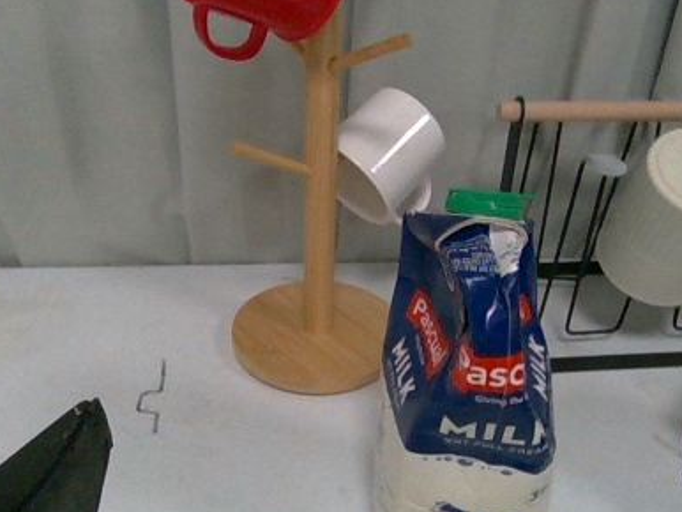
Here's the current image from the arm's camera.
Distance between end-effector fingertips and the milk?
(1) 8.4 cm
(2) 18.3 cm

(2) 18.3 cm

